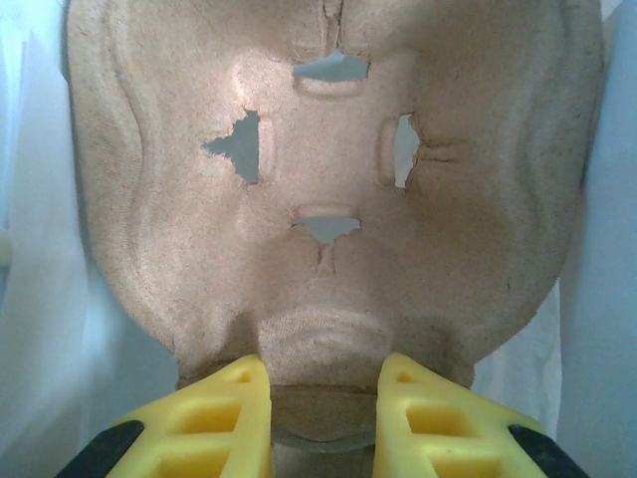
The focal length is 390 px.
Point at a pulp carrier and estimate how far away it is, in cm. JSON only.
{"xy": [318, 149], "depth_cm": 9.7}
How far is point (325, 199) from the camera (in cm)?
10.1
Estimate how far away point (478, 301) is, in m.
0.089
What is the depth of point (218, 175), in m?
0.095
